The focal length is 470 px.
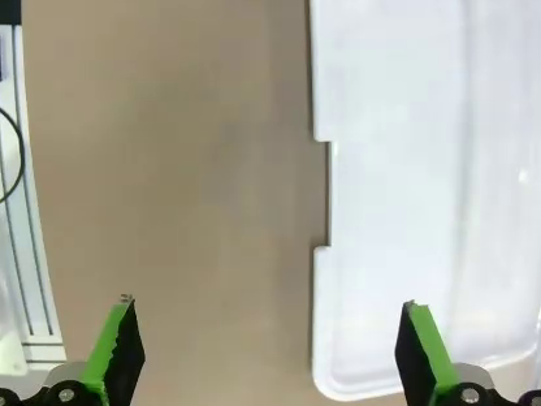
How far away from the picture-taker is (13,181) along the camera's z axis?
53.3 centimetres

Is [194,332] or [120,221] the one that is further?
[194,332]

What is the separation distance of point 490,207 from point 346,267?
0.173 metres

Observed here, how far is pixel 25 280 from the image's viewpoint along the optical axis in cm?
56.7

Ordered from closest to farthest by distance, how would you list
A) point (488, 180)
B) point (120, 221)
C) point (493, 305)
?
point (120, 221) < point (488, 180) < point (493, 305)

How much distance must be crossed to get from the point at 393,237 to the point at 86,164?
304 mm

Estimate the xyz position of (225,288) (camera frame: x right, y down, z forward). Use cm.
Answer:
(-4.4, 8.4, 45.7)

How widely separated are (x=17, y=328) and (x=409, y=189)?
54.5 centimetres

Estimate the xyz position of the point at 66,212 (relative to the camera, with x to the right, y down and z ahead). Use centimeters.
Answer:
(-19.0, 1.0, 41.1)

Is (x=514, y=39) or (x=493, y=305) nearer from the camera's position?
(x=514, y=39)

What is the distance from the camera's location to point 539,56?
1.422 feet

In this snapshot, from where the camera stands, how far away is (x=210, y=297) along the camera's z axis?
1.500ft

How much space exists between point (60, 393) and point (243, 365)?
1.362 ft

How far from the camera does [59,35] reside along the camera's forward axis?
1.209 feet

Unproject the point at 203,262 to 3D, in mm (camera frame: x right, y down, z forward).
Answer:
(-64, 57, 446)

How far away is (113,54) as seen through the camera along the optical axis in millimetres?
382

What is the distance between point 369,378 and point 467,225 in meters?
0.199

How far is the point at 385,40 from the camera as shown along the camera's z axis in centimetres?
40.7

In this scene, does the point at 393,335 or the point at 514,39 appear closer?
the point at 514,39

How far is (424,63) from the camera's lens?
1.373ft

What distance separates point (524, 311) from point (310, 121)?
0.364 metres

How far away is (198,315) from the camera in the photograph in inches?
18.12

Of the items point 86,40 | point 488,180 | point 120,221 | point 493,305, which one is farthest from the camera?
point 493,305
